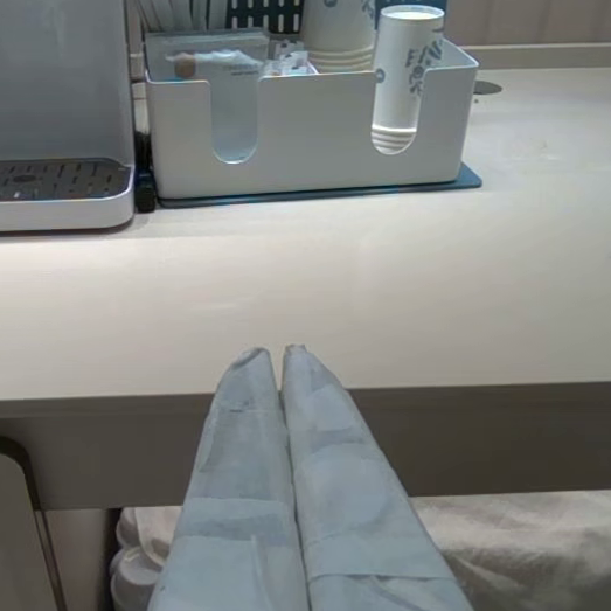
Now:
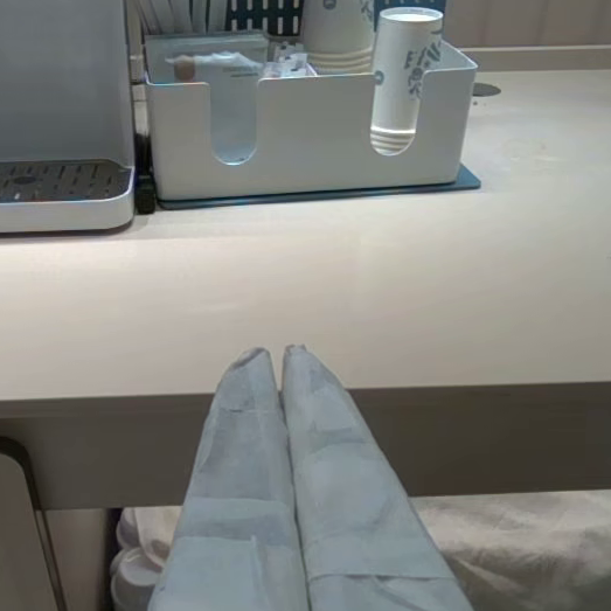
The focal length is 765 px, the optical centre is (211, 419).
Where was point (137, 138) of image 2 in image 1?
[137, 136]
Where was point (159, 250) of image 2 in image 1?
[159, 249]
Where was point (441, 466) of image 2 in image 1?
[441, 466]
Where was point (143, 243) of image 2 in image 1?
[143, 242]
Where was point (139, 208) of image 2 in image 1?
[139, 207]
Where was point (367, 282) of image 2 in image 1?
[368, 281]
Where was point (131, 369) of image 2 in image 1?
[131, 369]
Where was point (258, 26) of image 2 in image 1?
[259, 23]
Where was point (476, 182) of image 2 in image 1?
[477, 181]
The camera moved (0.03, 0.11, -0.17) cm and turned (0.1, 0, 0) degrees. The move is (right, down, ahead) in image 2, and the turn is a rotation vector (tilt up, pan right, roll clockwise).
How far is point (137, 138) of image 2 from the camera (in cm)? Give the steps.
Match in image 1: (137, 136)
Lens distortion: small
Without the rotation = (137, 136) rotated by (-0.1, 0, 0) degrees = (137, 138)
Shift in x = 137 - 137 = 0 px, too small to triangulate
Depth: about 68.9 cm
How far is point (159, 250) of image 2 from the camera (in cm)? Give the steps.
Match in image 1: (159, 249)
Lens distortion: small
Without the rotation = (159, 249) rotated by (-0.1, 0, 0) degrees = (159, 250)
Shift in x = 159 - 159 = 0 px, too small to triangulate
Depth: about 61.3 cm
